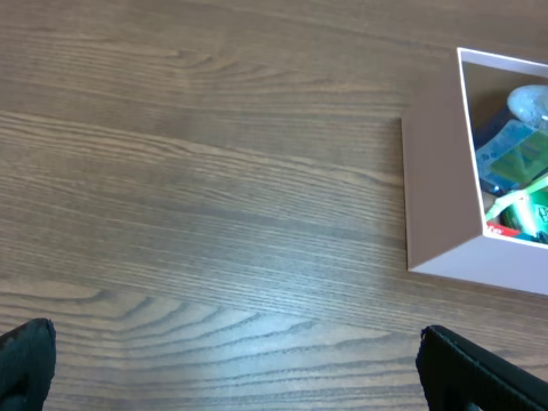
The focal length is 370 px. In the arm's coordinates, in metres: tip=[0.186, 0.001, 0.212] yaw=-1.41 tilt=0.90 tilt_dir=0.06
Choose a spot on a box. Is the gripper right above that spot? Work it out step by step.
Box: at (458, 251)
Where the gripper would land: (202, 364)
Error right in the image ~ 0.195 m
Error up in the image ~ 0.083 m
Image right, in the arm's axes = (cos(yaw), sin(yaw)) = (cos(-1.41), sin(-1.41)) = (0.160, -0.987)
Image up, in the arm's axes = (-sin(yaw), cos(yaw)) = (0.987, 0.160)
Move = error right * image right + error up * image up = 0.195 * (0.160, -0.987) + 0.083 * (0.987, 0.160) = (0.113, -0.179) m
New position = tip + move = (0.186, 0.001) + (0.113, -0.179) = (0.299, -0.178) m
Length of the move = sqrt(0.113**2 + (-0.179)**2) = 0.212 m
Lined up (within 0.02 m)? 0.212 >= 0.02, so no
